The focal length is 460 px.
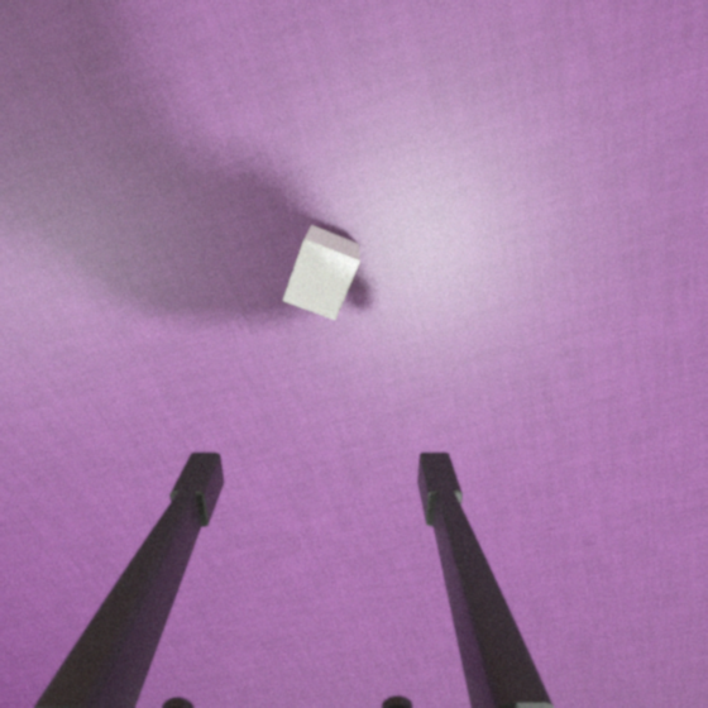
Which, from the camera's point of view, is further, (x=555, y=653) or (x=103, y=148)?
(x=555, y=653)

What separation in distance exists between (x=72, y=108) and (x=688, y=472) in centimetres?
43.4

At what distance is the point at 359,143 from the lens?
231mm

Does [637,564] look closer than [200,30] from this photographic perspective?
No

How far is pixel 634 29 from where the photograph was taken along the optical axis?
0.210 m

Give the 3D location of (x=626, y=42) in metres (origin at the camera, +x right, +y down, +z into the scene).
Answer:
(0.126, -0.145, 0.213)

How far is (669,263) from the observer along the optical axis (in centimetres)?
25.7

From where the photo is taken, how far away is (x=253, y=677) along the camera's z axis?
424 mm

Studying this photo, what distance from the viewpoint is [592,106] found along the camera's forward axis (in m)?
0.224

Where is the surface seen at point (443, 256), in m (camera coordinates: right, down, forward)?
(0.050, -0.055, 0.256)

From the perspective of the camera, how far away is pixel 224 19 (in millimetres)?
210

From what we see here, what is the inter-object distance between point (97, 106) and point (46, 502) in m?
0.273

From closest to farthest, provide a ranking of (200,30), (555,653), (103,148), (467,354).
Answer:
(200,30), (103,148), (467,354), (555,653)

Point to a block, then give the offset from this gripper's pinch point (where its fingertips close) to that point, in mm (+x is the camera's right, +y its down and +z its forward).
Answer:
(323, 272), offset (-4, -78, 65)

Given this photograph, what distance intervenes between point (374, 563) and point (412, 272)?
0.233 meters

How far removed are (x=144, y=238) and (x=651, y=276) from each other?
0.285 metres

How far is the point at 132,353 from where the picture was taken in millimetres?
282

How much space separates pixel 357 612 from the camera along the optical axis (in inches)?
15.13
